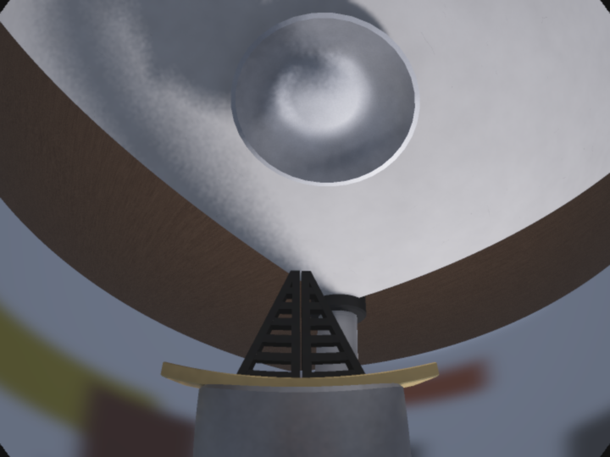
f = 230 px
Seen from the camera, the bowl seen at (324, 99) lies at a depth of fourteen centimetres.
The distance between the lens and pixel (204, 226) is one hundred thirty-eight centimetres.
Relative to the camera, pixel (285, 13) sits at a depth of ten centimetres.
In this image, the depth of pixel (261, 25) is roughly ten centimetres.
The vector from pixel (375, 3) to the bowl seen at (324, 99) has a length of seven centimetres.
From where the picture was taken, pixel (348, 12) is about nine centimetres away.
